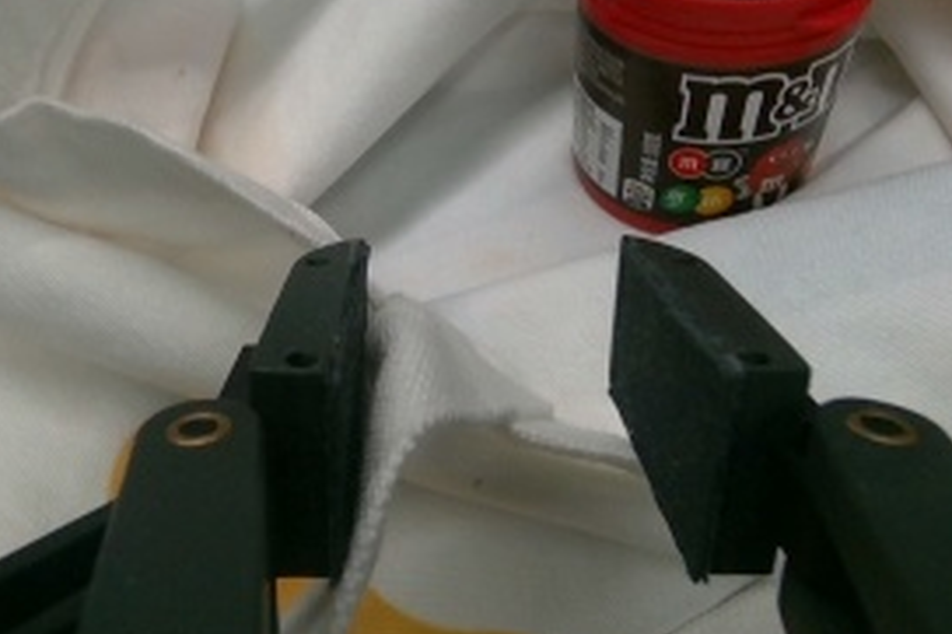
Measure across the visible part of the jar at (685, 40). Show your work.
Real size ≈ 5.6 cm
Endpoints: (579, 37), (849, 47)
Apparent size = sqrt((849 - 579)^2 + (47 - 37)^2) = 270 px
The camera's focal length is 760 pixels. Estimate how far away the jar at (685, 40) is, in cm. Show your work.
Distance = focal length * real size / apparent size = 760 * 5.6 / 270 = 15.8 cm
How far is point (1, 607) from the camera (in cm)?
6.2
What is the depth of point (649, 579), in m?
0.133
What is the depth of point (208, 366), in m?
0.129
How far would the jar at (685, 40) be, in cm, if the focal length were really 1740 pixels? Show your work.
Distance = focal length * real size / apparent size = 1740 * 5.6 / 270 = 36.1 cm
